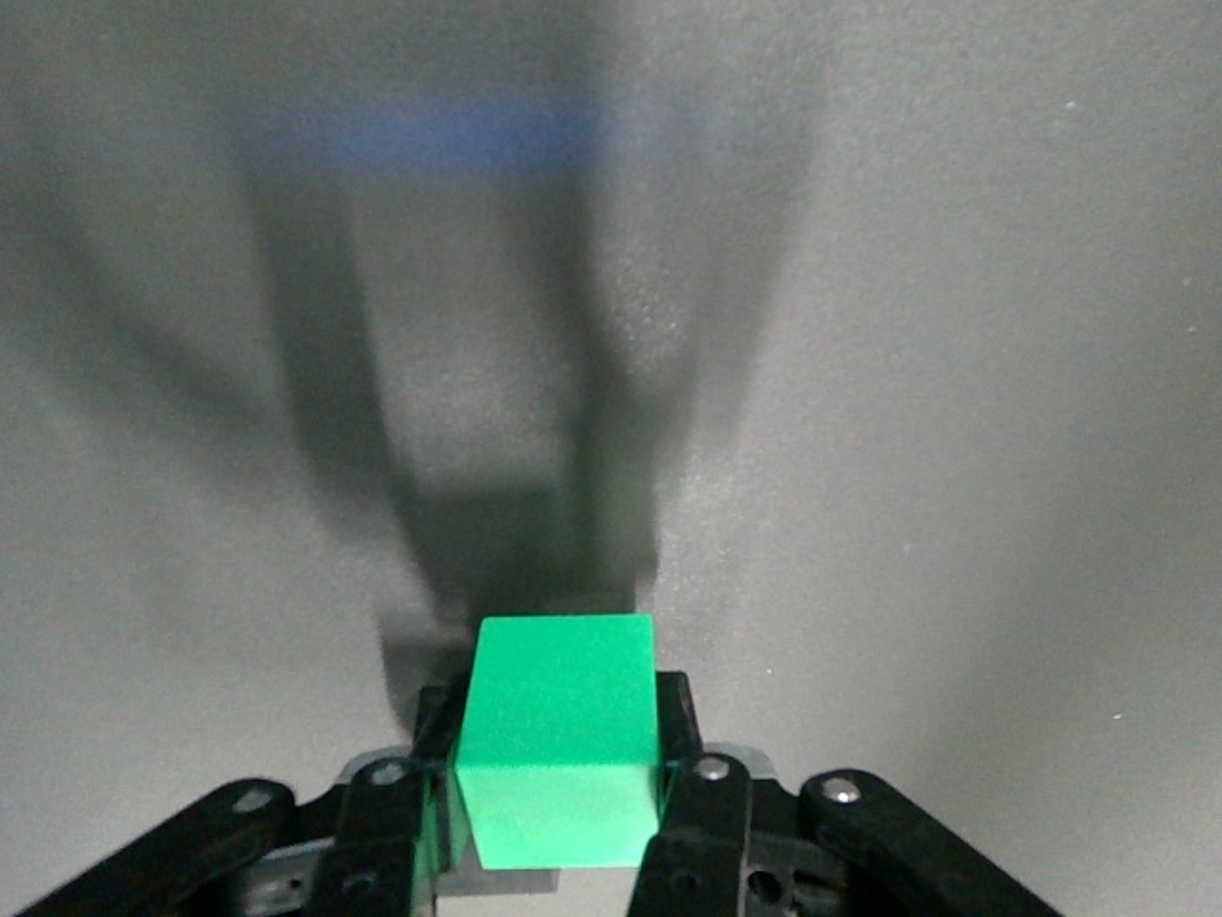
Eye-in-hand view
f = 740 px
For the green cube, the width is 0.035 m.
